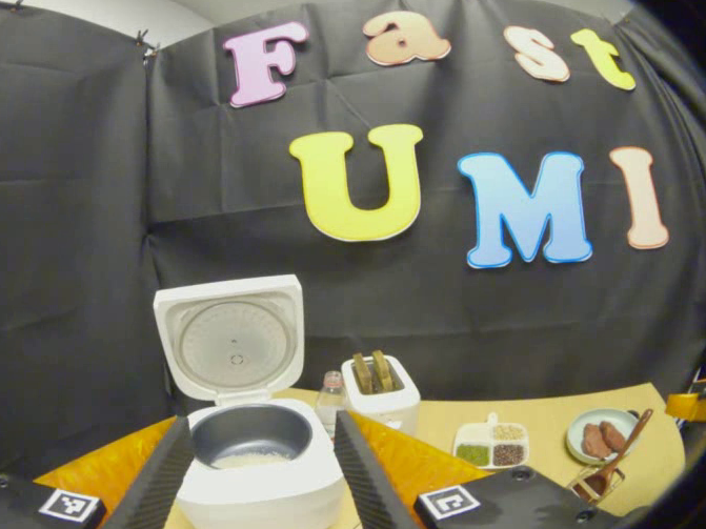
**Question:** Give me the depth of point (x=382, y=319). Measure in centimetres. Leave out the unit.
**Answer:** 91.3

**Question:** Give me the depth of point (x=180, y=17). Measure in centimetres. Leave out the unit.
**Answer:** 169.9

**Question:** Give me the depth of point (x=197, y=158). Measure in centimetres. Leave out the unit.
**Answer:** 95.9

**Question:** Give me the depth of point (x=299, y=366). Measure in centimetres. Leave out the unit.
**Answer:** 62.2

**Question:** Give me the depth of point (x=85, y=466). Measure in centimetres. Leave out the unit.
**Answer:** 6.4

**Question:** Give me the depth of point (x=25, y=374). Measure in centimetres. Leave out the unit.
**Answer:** 48.7

